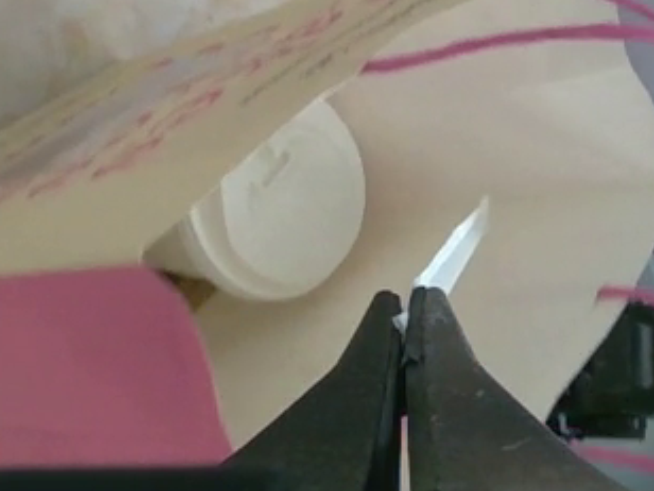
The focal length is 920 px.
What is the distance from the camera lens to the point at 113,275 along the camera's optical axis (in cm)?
17.5

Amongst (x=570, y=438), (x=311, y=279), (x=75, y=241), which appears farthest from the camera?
(x=570, y=438)

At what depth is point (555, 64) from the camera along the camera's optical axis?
0.322 m

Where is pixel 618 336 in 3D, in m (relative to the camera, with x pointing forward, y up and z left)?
(0.546, -0.055, -0.177)

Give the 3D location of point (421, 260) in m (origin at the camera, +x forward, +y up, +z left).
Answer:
(0.382, -0.006, -0.040)

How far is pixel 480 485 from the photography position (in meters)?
0.076

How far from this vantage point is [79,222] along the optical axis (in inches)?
8.11

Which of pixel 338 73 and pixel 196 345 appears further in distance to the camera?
pixel 338 73

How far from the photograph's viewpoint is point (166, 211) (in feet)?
0.597

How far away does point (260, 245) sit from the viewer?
1.200 feet

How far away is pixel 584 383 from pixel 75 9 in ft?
1.175

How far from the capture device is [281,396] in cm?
36.2

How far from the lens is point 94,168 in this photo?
9.65 inches

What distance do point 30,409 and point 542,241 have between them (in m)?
0.193

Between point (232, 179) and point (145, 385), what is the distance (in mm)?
167

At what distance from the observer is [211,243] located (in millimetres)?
354

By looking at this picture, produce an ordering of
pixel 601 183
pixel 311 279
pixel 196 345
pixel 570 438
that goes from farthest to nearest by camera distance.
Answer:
pixel 570 438
pixel 311 279
pixel 601 183
pixel 196 345

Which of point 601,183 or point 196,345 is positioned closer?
point 196,345

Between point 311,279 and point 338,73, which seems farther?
point 311,279

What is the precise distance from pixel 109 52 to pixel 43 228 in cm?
28.6

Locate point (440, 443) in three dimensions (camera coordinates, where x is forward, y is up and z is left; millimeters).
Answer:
(85, -18, -11)

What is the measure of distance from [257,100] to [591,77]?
0.488 ft

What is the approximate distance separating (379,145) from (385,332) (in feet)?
0.916
